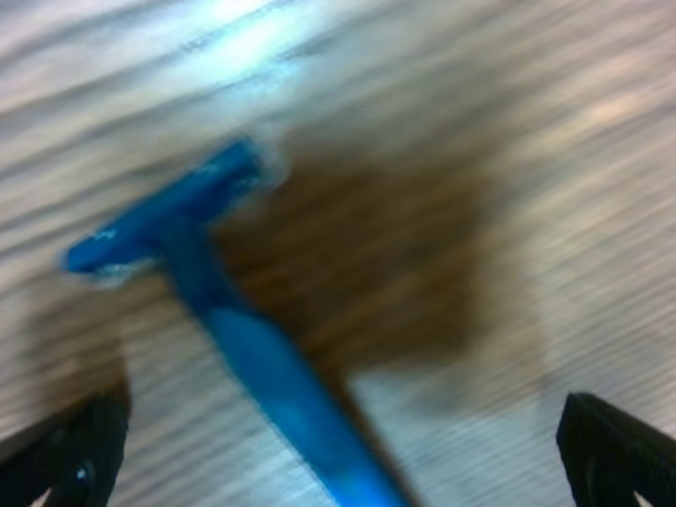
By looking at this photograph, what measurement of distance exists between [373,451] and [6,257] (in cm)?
8.9

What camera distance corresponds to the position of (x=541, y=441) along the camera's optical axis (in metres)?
0.111

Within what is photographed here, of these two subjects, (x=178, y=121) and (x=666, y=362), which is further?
(x=666, y=362)

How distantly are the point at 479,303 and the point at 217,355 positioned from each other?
5.9 centimetres

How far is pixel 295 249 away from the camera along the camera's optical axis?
0.312ft

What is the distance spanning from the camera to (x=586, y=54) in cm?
9.1

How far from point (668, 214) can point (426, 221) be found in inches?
2.16

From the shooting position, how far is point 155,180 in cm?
9.0

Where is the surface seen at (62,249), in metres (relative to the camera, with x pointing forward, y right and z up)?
(0.091, -0.055, 0.001)

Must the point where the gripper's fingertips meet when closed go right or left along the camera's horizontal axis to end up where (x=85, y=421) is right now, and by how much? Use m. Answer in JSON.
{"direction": "left", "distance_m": 0.045}

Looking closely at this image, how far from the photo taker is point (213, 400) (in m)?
0.101

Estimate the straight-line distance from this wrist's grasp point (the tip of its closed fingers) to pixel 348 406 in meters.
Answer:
0.010

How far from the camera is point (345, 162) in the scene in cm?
9.2

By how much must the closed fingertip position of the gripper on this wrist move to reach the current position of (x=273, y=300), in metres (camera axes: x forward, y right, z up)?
(0.002, -0.013, 0.024)

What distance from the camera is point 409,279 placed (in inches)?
3.88

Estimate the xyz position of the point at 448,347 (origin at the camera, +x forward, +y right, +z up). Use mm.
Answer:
(103, 25, -21)

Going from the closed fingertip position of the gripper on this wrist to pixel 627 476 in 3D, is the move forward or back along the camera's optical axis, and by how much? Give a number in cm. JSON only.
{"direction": "back", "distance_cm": 2.1}

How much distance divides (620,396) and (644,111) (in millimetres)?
66

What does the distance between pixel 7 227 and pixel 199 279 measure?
4.3 cm

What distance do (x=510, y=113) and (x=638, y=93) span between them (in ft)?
0.090

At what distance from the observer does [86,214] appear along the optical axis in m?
0.090

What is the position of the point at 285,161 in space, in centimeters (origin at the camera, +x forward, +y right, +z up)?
(9.1, -1.1, 1.8)

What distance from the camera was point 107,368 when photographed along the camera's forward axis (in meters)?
0.098
